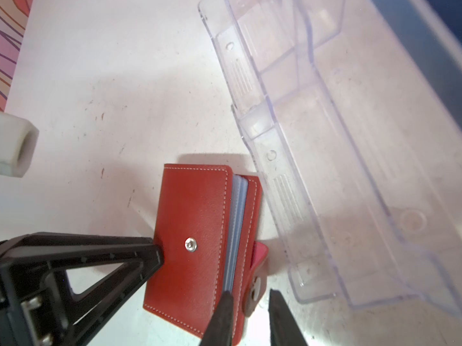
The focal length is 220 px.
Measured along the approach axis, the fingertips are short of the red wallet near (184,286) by 3.9 centimeters.
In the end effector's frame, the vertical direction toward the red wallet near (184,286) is down.
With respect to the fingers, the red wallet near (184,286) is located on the left.
